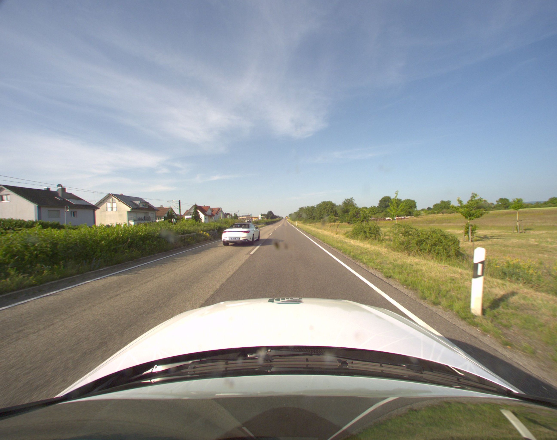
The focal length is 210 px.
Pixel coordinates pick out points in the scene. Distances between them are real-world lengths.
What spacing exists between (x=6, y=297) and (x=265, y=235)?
57.0 ft

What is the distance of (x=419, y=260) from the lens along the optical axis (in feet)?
27.6

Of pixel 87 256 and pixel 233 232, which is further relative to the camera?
pixel 233 232

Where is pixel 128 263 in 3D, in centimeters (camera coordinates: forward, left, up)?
(735, 543, -154)

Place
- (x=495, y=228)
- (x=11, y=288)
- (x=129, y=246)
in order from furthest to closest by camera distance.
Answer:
(x=495, y=228), (x=129, y=246), (x=11, y=288)

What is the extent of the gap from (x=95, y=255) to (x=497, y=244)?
77.2 ft

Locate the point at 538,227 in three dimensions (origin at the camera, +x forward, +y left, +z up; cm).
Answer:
(2597, -3196, -112)

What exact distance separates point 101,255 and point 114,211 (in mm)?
62509

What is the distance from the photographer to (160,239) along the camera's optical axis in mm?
10046

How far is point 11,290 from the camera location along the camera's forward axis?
4311 mm

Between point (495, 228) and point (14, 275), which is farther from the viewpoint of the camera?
point (495, 228)

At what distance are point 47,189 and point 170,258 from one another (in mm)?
53494

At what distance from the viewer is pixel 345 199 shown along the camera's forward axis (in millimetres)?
56365

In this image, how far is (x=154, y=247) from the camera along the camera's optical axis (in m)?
9.18

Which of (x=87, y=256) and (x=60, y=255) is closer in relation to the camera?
(x=60, y=255)

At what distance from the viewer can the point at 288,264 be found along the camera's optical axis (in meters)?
7.12

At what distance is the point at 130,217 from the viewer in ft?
187

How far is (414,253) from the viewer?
11.4 m

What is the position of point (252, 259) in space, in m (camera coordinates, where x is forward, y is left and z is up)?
(8.02, 1.14, -1.56)

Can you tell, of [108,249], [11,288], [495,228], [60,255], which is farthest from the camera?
[495,228]

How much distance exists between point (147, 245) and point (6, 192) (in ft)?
158

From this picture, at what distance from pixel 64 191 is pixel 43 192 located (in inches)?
109

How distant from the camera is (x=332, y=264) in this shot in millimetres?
6908
